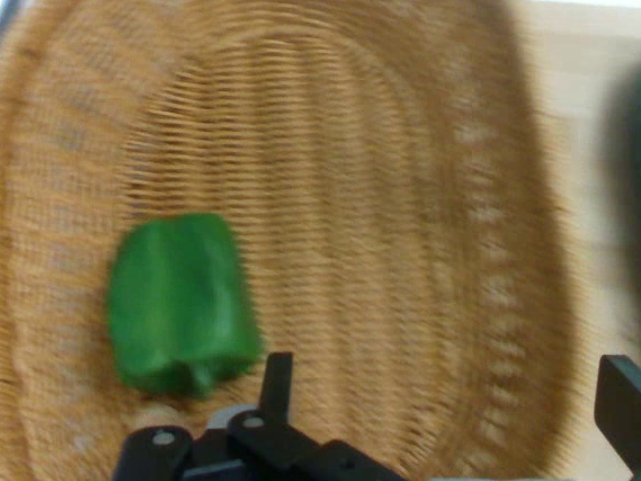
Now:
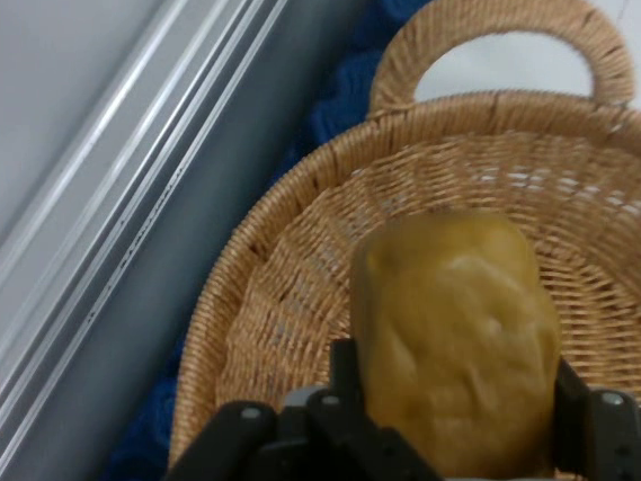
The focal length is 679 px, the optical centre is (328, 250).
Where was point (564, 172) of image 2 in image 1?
out of view
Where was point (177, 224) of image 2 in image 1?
hidden
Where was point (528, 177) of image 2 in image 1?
out of view
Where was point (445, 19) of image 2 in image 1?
out of view
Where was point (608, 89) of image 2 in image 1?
out of view
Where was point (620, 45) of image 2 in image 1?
out of view
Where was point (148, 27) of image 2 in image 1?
out of view
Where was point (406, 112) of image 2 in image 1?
out of view
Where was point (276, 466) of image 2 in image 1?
moved
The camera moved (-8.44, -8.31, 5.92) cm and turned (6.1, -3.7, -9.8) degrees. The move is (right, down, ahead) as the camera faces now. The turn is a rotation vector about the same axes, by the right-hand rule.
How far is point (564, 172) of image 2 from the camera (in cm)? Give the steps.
In image 1: out of view, so can't triangulate
Estimated depth ≈ 32.5 cm
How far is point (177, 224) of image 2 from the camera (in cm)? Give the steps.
In image 1: hidden, so can't triangulate
Estimated depth ≈ 53.1 cm
